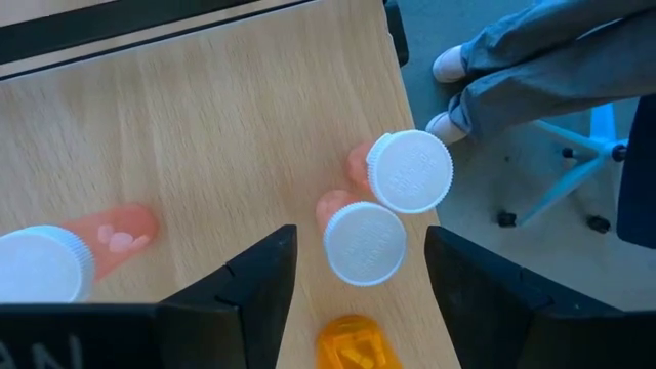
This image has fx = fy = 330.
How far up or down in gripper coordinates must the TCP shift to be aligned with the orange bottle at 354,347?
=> Move the gripper 0.073 m down.
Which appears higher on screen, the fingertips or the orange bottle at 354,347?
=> The fingertips are higher in the image.
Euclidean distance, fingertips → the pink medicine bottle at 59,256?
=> It's 0.089 m.
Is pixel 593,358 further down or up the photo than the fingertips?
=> In the photo, pixel 593,358 appears further down.
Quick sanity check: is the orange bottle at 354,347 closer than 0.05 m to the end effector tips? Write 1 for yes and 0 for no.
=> 0
